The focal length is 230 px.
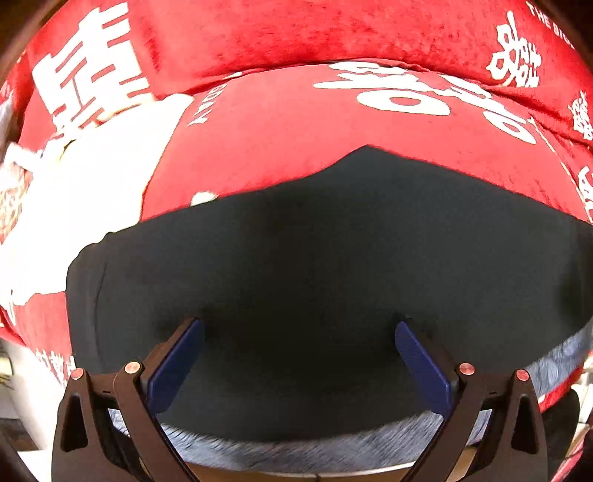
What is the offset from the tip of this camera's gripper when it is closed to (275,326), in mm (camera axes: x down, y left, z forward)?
(4, 11, -19)

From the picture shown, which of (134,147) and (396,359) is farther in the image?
(134,147)

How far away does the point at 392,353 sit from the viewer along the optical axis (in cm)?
10.0

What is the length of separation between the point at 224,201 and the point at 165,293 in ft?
0.240

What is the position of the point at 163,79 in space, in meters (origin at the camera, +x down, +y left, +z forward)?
(-0.313, 0.248, 0.276)

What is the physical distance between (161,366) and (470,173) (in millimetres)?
252

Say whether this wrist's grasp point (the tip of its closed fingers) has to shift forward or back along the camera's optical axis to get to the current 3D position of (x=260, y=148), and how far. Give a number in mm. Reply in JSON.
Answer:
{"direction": "forward", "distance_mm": 64}

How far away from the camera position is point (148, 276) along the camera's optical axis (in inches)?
5.02

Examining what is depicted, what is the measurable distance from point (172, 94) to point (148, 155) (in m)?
0.184

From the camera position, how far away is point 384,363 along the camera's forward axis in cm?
9.8

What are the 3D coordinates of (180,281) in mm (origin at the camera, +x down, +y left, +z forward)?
(19, 71, 124)

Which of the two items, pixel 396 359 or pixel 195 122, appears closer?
pixel 396 359

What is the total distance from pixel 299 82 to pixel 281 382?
1.085 ft

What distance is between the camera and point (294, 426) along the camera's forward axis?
3.56 inches

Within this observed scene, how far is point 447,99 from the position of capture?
20.8 centimetres

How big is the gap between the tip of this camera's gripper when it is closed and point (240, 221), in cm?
6.5

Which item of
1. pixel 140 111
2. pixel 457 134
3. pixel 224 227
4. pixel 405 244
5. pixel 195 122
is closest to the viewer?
pixel 405 244

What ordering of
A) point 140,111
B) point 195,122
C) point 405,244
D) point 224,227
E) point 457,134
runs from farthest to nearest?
point 140,111, point 195,122, point 457,134, point 224,227, point 405,244

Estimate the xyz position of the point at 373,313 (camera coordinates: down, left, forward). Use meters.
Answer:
(0.032, -0.038, 0.108)

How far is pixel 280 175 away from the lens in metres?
0.176

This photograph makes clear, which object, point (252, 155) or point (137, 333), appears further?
point (252, 155)

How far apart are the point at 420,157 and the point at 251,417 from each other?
22.5cm

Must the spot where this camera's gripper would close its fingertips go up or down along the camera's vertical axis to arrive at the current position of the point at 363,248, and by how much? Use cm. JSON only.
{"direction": "up", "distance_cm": 3.6}

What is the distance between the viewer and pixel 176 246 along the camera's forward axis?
0.444 feet

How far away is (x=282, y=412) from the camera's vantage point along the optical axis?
94mm

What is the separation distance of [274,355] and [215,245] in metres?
0.073

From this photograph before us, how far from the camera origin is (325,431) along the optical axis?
8.9 cm
